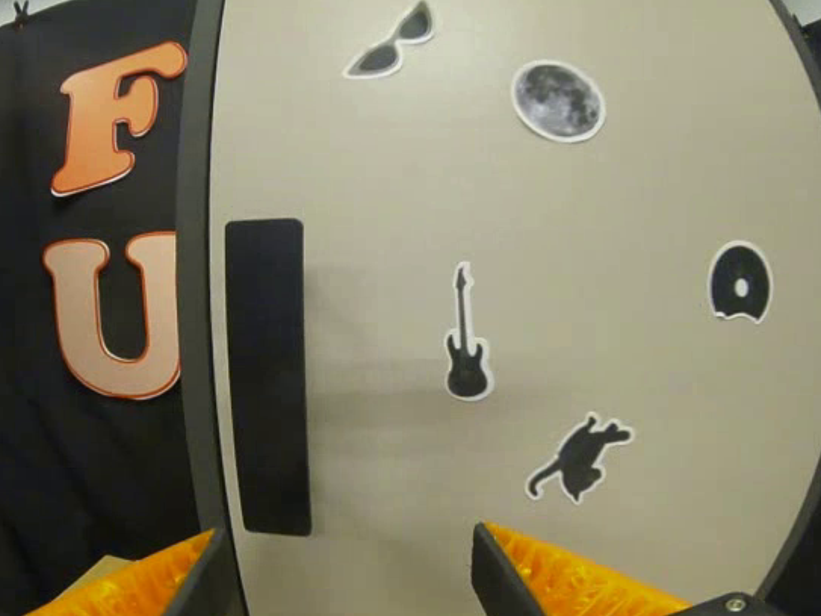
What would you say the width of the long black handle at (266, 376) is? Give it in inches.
1.1 in or so.

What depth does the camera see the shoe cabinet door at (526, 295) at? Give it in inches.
I'd estimate 7.5 in.

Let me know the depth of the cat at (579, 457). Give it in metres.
I'd estimate 0.197 m.

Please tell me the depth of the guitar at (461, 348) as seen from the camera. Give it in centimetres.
That's 19.7 cm.

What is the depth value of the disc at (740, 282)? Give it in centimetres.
It's about 17.5 cm away.

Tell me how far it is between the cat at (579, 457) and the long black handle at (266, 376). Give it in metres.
My estimate is 0.142 m.

